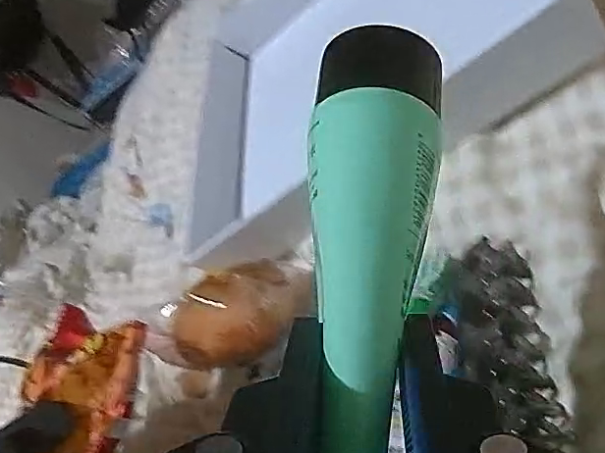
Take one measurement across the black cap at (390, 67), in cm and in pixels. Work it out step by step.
True span ≈ 2.6 cm
Endpoints: (322, 61), (441, 72)
Span in the image = √((441 − 322)² + (72 − 61)²) = 120 px
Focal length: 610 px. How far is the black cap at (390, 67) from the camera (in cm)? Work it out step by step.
Depth = focal length × true span ÷ span in the image = 610 × 2.6 ÷ 120 = 13.2 cm
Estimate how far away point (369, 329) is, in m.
0.107
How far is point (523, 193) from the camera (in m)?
0.220
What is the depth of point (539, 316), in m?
0.185
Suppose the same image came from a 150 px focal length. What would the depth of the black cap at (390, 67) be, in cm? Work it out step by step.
Depth = focal length × true span ÷ span in the image = 150 × 2.6 ÷ 120 = 3.2 cm
